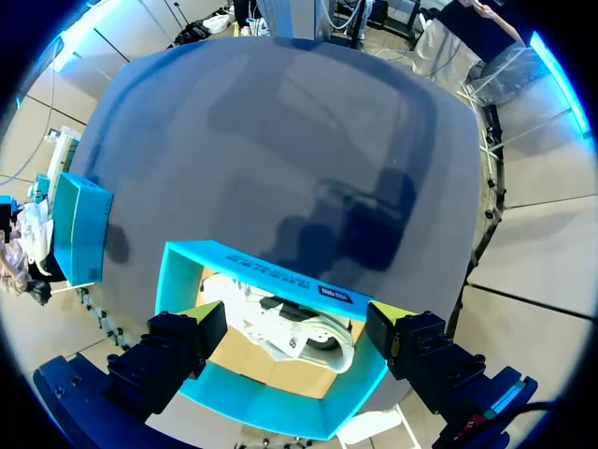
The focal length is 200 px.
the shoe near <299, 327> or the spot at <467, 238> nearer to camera shoe near <299, 327>
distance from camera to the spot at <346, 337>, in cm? 27.9
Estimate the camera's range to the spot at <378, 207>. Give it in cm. 37.1
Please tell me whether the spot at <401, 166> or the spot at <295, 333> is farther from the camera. spot at <401, 166>
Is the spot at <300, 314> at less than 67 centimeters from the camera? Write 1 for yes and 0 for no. 1
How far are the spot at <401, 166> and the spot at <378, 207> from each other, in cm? 11.2
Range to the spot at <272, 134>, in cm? 38.7
